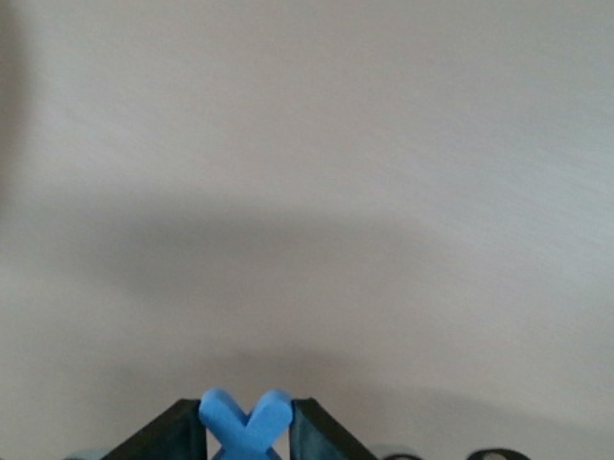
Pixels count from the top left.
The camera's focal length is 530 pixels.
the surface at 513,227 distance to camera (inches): 8.1
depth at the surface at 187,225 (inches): 8.7
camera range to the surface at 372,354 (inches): 8.4
